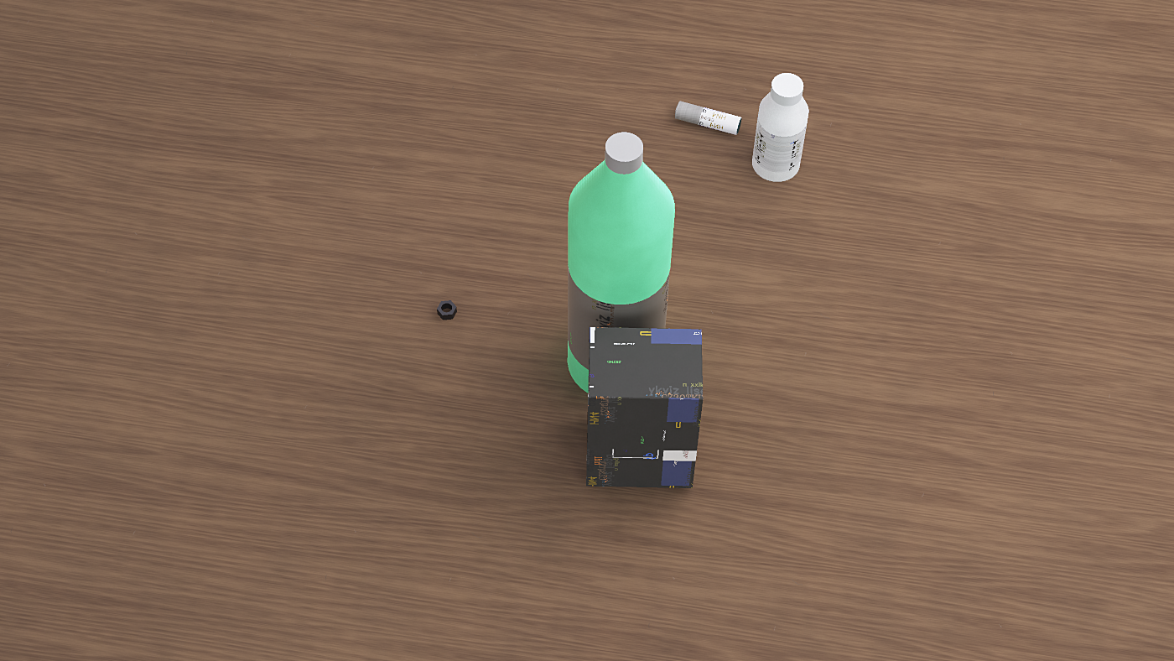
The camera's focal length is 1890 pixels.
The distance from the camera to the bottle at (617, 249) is 1.53 meters.
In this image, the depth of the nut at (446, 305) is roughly 1.78 meters.
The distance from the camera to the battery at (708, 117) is 1.89 meters.
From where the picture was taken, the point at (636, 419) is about 1.58 meters away.
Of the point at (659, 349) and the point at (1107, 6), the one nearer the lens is the point at (659, 349).
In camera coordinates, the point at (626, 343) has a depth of 1.58 meters.
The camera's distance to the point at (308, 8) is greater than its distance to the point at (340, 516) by 0.33 meters.
